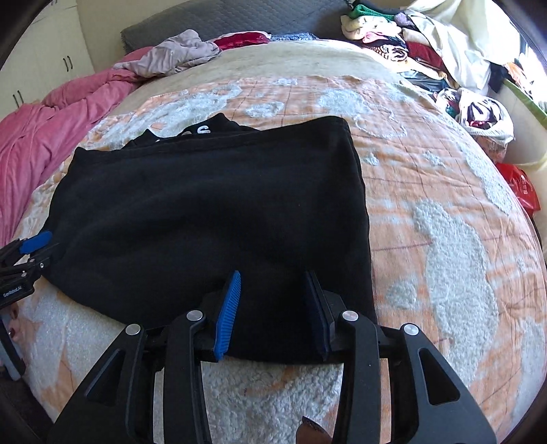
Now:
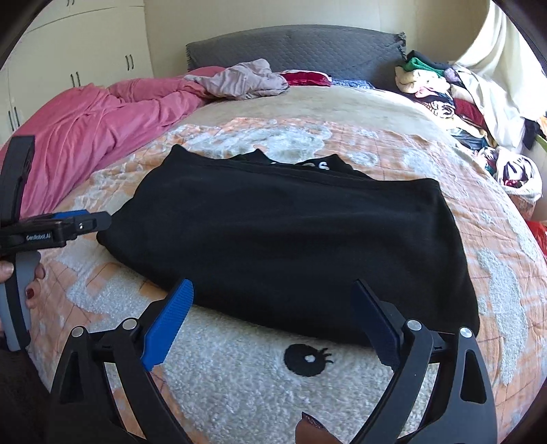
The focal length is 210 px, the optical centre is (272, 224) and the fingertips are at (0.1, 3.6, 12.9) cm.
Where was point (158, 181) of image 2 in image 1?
[63, 191]
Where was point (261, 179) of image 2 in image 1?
[142, 163]
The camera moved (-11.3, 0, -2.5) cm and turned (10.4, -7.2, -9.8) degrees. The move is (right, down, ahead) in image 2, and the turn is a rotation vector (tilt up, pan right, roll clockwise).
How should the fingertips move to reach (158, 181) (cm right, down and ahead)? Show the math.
In image 1: (63, 191)
Lens distortion: too large to triangulate
Estimated depth ≈ 26.3 cm
Right of the camera ≈ -16.1 cm
Down from the camera ≈ -6.0 cm
From the fingertips = (right, down, depth) - fingertips = (-16.1, -6.0, 26.3) - (0.1, 3.6, 12.9) = (-16.2, -9.6, 13.4) cm
Between the fingers? no
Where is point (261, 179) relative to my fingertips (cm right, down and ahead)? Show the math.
In image 1: (142, 163)
Lens distortion: too large to triangulate
Estimated depth ≈ 27.2 cm
Right of the camera = (x - centre x) * depth / focal length = (261 - 272) * 27.2 / 210 = -1.4 cm
Down from the camera = (y - centre y) * depth / focal length = (179 - 224) * 27.2 / 210 = -5.8 cm
From the fingertips = (right, down, depth) - fingertips = (-1.4, -5.8, 27.2) - (0.1, 3.6, 12.9) = (-1.5, -9.4, 14.3) cm
Between the fingers? no
